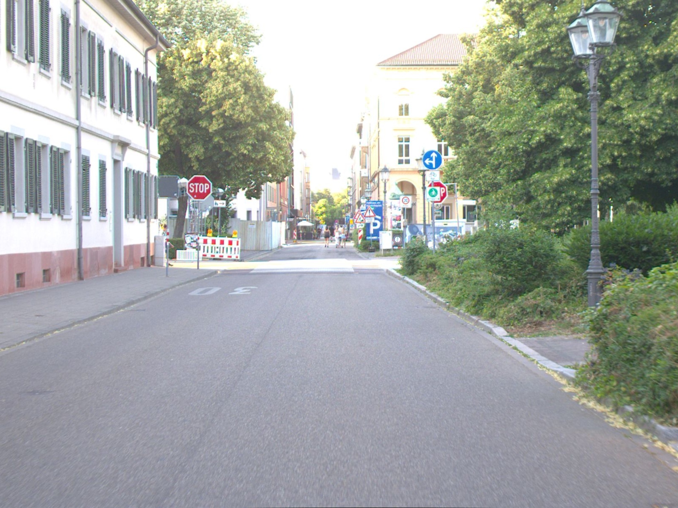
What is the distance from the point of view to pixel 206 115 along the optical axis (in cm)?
7064

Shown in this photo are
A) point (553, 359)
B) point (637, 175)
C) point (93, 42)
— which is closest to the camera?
point (553, 359)

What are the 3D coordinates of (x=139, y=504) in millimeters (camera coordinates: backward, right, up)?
(-8123, -1114, -1392)

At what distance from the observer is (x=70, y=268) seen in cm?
3550

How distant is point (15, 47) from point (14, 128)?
1.63 metres

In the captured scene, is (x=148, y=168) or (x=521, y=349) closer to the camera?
(x=521, y=349)

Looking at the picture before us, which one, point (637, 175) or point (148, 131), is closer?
point (637, 175)

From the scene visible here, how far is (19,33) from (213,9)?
146 ft

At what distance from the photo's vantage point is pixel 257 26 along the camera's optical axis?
2920 inches

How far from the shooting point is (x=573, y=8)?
4311 cm

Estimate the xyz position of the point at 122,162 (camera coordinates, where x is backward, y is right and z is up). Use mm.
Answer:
(-43648, -6486, 2735)

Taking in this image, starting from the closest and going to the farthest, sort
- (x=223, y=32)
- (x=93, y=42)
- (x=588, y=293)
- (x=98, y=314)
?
(x=588, y=293) < (x=98, y=314) < (x=93, y=42) < (x=223, y=32)

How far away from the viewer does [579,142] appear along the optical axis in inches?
1608

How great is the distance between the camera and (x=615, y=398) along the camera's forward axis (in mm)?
12431

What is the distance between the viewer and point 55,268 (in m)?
33.4

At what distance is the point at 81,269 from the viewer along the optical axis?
121ft

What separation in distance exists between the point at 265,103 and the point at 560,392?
56588 mm

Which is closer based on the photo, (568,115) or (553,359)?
(553,359)

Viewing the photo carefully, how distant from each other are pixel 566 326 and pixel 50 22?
1749cm

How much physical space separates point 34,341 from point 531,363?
7.20 meters

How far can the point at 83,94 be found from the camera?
37273 mm

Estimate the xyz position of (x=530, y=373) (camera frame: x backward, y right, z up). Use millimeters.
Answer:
(-15310, 2024, -1255)

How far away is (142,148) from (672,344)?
122ft
